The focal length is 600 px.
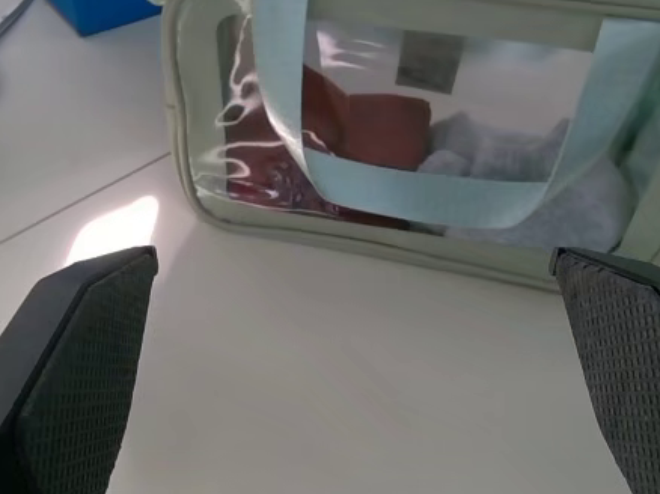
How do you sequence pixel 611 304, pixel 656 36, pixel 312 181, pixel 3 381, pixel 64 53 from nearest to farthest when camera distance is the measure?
pixel 3 381 → pixel 611 304 → pixel 656 36 → pixel 312 181 → pixel 64 53

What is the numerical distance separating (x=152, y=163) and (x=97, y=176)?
0.04m

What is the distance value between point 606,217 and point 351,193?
0.12 meters

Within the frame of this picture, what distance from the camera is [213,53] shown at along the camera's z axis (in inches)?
10.51

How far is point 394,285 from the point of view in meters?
0.32

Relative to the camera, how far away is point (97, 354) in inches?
2.90

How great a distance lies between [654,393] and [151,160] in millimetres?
342

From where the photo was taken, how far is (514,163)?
0.28 meters

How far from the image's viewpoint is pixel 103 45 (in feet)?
1.49

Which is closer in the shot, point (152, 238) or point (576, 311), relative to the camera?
point (576, 311)

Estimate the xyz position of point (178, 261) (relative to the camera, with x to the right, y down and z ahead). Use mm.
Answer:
(-82, 8, 320)

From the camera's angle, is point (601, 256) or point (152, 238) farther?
point (152, 238)

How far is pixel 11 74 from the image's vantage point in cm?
42.1

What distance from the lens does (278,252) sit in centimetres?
32.8

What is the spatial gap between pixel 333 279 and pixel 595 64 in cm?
15.9

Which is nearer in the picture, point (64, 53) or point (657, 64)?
point (657, 64)

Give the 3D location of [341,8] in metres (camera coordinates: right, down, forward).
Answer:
(0.005, -0.100, 0.245)

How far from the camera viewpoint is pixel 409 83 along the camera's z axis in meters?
0.27

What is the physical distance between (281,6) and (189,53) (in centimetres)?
5.1

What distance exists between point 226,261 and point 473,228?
13.0 centimetres

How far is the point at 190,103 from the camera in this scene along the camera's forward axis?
0.946ft

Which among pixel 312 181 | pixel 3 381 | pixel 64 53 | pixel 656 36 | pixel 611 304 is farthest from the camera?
pixel 64 53

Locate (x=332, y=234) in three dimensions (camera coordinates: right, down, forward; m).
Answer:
(0.001, -0.007, 0.324)
